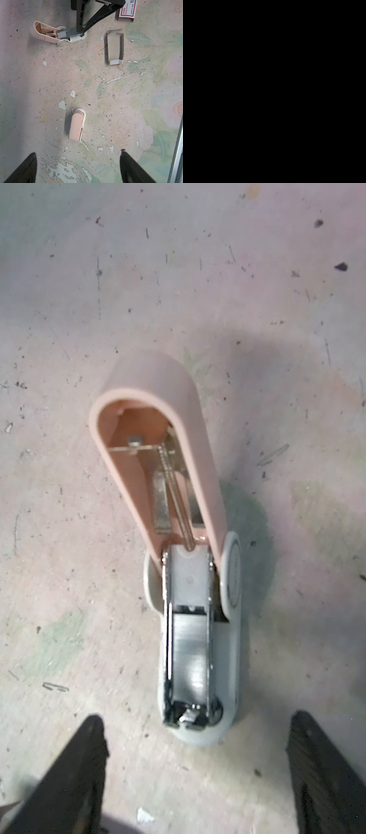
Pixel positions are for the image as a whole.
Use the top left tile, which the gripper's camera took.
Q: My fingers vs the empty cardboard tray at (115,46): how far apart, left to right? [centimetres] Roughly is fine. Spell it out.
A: eight centimetres to the right
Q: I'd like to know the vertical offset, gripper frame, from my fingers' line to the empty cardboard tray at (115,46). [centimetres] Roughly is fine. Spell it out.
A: six centimetres up
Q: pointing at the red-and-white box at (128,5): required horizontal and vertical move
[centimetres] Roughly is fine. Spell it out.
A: ten centimetres to the right, then thirteen centimetres up
